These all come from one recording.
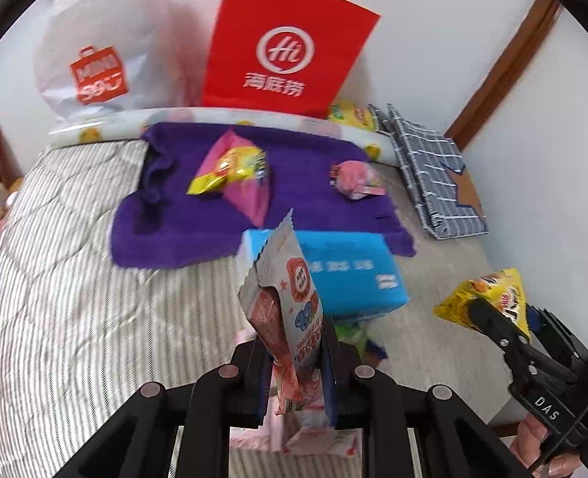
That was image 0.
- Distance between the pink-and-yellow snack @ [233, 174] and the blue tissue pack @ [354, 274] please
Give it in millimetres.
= 160
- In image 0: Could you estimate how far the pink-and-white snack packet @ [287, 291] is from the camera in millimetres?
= 88
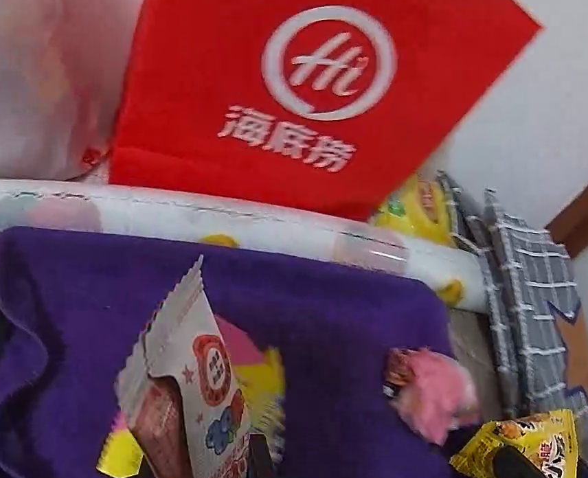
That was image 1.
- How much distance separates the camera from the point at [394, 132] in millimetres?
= 307
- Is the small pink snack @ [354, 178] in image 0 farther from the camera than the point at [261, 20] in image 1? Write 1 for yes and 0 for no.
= 1
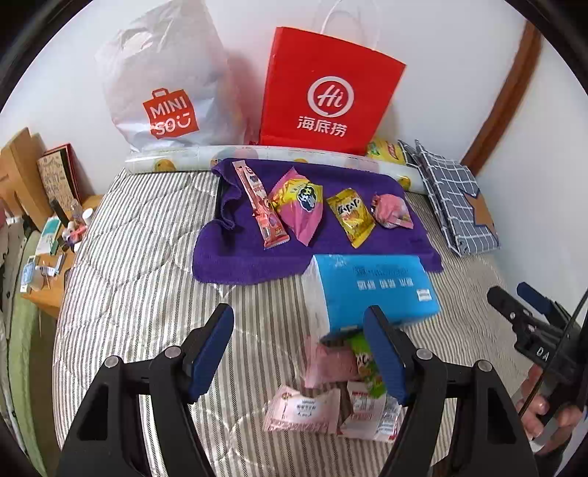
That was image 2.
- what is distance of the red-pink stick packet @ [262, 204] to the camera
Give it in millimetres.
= 276
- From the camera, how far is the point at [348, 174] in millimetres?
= 411
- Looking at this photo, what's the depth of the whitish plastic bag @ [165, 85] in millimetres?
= 231
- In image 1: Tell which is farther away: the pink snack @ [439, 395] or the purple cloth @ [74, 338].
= pink snack
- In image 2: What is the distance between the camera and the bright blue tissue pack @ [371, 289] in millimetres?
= 227
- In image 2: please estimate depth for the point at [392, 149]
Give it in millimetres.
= 514
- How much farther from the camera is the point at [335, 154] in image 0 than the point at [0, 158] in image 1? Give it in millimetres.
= 212
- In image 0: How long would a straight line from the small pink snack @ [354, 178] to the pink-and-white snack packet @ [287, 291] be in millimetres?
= 275
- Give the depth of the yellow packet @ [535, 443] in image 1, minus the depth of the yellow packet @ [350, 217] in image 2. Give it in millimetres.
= -145
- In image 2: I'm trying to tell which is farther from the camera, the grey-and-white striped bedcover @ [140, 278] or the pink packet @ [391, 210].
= pink packet
